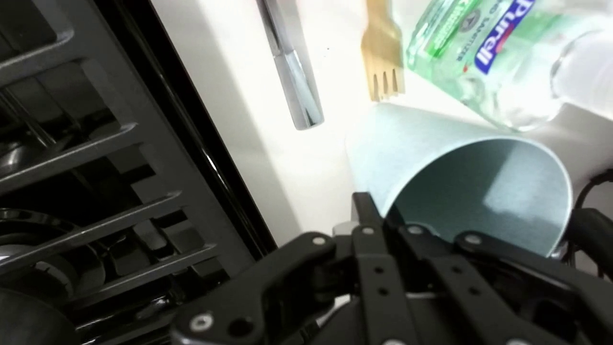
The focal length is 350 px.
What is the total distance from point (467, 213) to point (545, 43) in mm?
95

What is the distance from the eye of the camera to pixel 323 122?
25.9 cm

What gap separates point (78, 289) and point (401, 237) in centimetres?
32.3

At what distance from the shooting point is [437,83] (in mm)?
214

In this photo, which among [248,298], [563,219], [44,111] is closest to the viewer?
[248,298]

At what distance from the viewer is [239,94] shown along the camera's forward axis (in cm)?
23.4

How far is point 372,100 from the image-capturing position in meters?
0.257

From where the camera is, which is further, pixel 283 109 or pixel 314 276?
pixel 283 109

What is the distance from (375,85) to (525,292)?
0.177m

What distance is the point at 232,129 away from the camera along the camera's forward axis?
247 mm

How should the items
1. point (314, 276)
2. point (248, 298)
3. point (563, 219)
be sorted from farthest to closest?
point (563, 219) → point (314, 276) → point (248, 298)

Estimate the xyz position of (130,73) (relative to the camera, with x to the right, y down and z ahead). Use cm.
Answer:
(-9.3, -5.3, 18.2)

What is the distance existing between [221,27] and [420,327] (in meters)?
0.194

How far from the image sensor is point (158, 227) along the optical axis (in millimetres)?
290

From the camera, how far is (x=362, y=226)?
0.129 m

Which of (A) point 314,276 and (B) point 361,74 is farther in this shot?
(B) point 361,74

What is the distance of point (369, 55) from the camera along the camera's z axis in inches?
9.35

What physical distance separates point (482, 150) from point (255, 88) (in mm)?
144

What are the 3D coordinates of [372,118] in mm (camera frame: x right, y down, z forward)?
(42, -38, 236)

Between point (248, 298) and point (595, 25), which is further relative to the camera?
point (595, 25)

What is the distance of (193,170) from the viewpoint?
0.729 feet

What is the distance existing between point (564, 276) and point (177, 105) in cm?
21.7

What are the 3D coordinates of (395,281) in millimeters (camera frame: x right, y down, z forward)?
(23, 28, 92)
